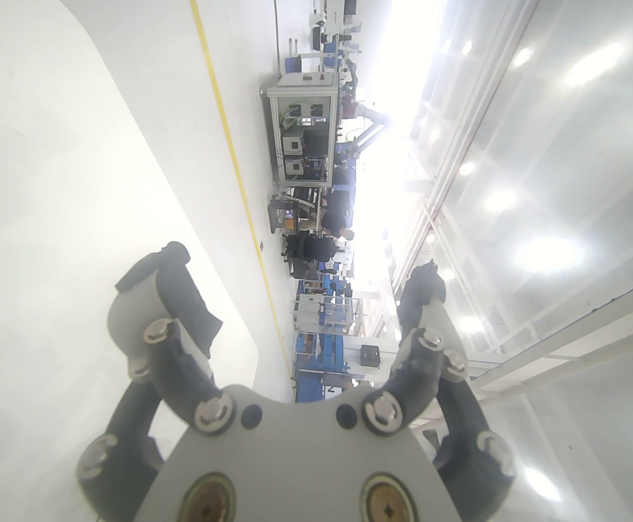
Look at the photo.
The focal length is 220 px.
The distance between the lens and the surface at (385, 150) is 591 centimeters.
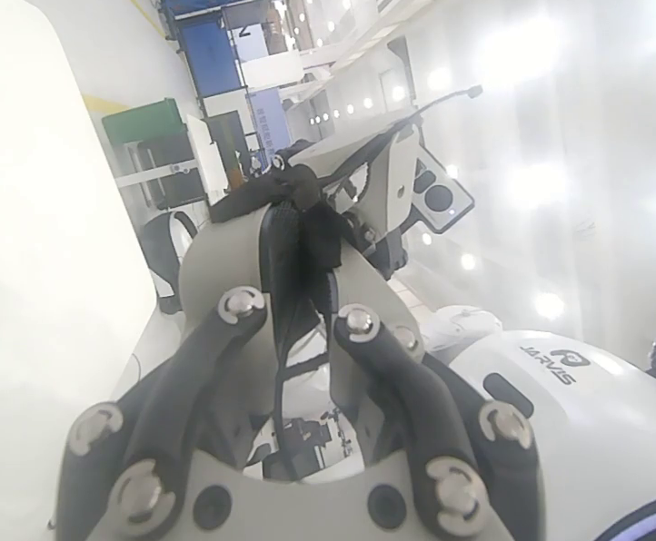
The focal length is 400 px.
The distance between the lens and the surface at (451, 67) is 561 centimeters.
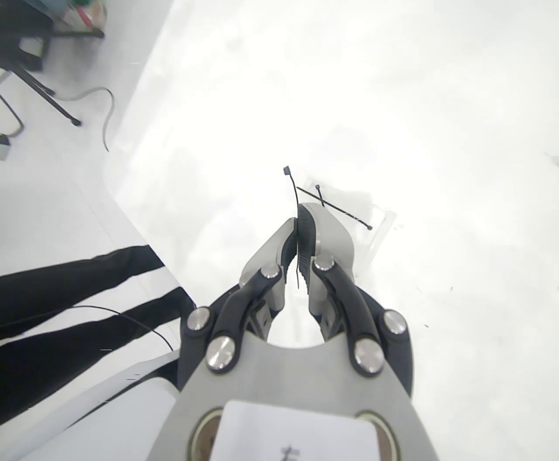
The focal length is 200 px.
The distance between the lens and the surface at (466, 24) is 18 centimeters.
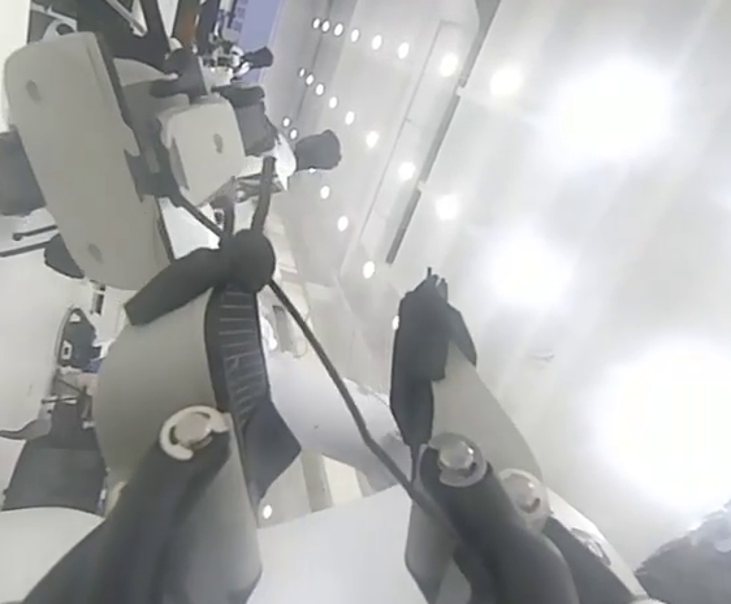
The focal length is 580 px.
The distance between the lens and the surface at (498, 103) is 620 centimeters.
